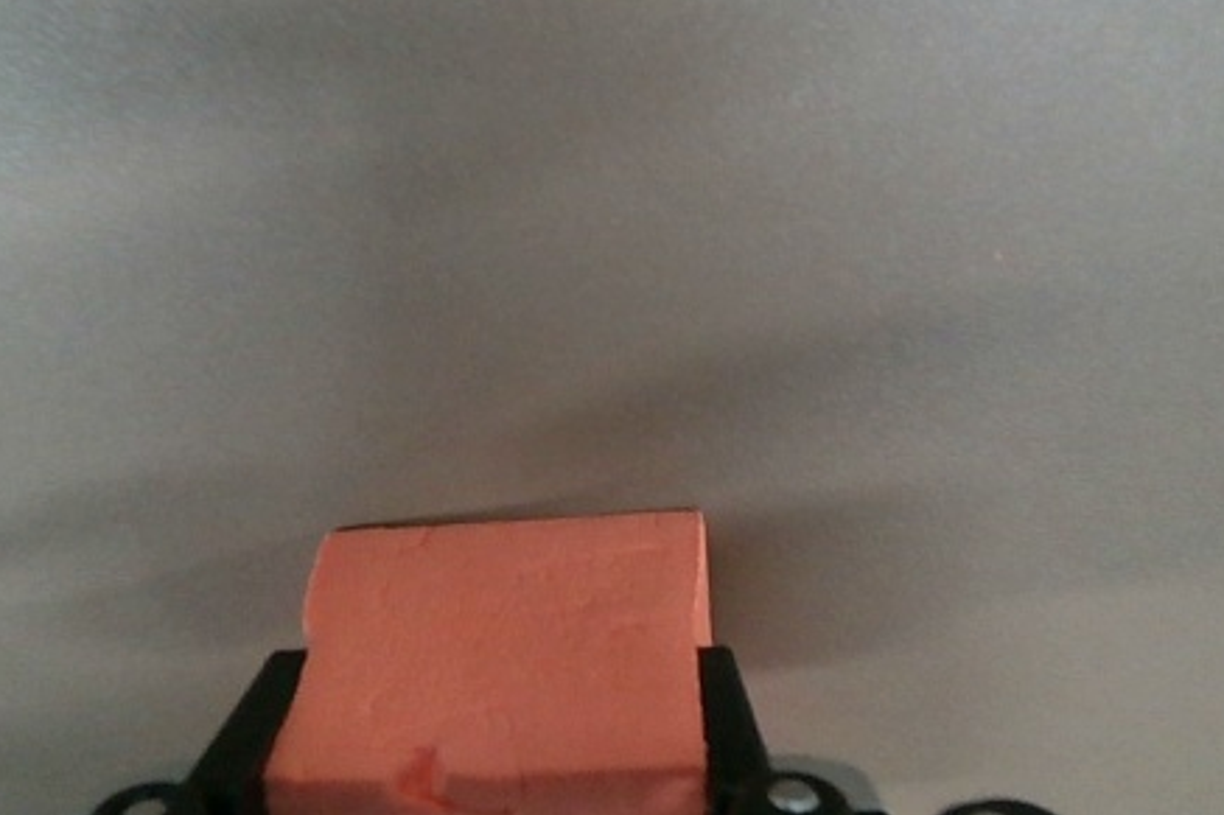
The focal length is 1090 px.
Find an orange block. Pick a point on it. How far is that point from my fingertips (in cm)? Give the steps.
Where the fingertips would meet: pixel (501, 698), depth ≈ 16.4 cm
Orange block: pixel (488, 754), depth ≈ 13.0 cm
Ahead = object depth − fingertip depth = 13.0 − 16.4 = -3.4 cm
Right of the fingertips ≈ 0.1 cm
Down from the fingertips ≈ -0.5 cm
Total distance = √(ahead² + right² + down²) = √((-3.4)² + 0.1² + (-0.5)²) = 3.4 cm
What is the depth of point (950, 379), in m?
0.166
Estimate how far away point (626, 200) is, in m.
0.159
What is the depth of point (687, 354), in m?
0.167
